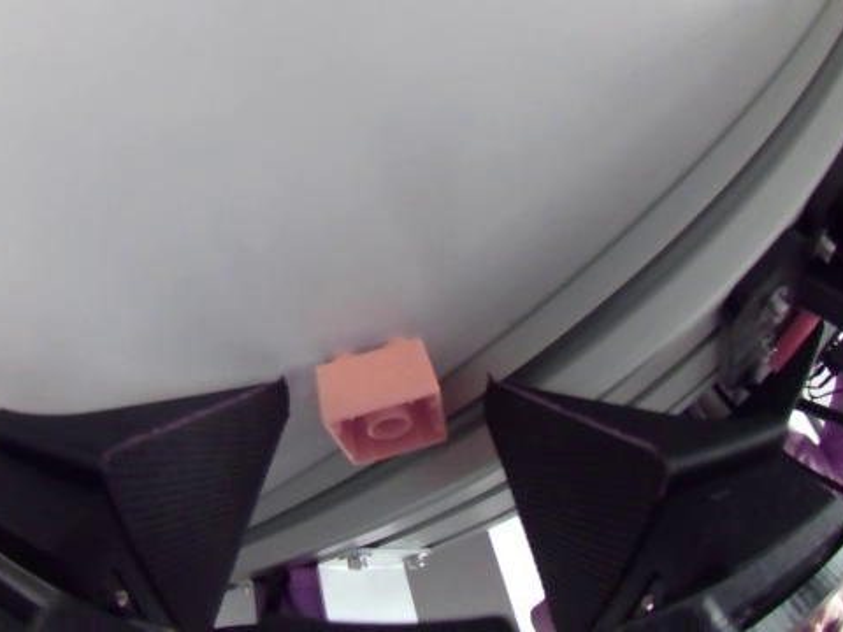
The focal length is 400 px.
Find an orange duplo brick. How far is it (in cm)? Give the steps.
Position in the image: (376, 385)
Endpoints: (322, 418), (438, 385)
Apparent size = sqrt((438 - 322)**2 + (418 - 385)**2) = 121 px
Physical size ~ 3.1 cm
Depth = focal length * physical size / apparent size = 400 * 3.1 / 121 = 10.2 cm
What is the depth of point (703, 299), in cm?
7.6
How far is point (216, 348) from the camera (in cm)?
10.3
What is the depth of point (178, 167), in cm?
7.1
